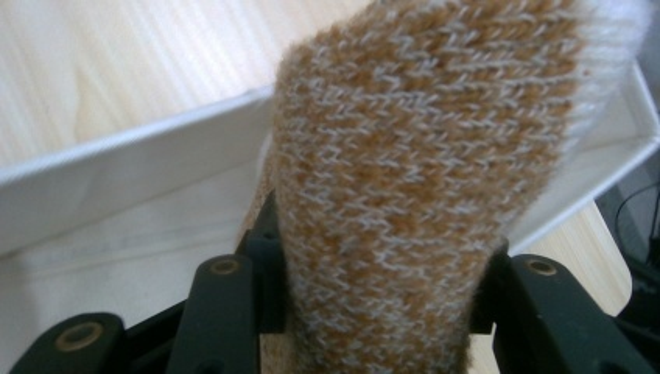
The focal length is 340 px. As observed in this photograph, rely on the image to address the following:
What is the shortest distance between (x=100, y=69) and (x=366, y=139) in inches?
8.68

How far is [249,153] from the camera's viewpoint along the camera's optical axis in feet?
0.706

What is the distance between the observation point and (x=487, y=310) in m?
0.076

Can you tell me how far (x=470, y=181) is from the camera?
0.060 m

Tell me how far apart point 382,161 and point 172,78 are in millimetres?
207

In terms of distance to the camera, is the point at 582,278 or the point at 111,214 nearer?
the point at 111,214

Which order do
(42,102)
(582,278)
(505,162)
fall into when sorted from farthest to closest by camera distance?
(582,278) > (42,102) > (505,162)

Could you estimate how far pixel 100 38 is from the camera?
21.2cm

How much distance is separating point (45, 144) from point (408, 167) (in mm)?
225

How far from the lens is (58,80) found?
202mm

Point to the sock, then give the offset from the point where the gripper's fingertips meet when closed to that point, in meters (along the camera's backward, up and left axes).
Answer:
(421, 194), offset (0.051, 0.005, -0.008)

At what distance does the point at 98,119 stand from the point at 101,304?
110 mm

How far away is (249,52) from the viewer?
9.46 inches

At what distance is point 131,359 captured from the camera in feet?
0.201

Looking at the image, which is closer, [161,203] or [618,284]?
[161,203]

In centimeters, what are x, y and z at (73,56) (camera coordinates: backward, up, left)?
(-20.6, 8.0, 15.7)

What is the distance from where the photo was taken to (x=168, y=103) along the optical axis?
0.219 m

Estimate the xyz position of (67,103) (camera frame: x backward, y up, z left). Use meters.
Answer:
(-0.201, 0.050, 0.157)
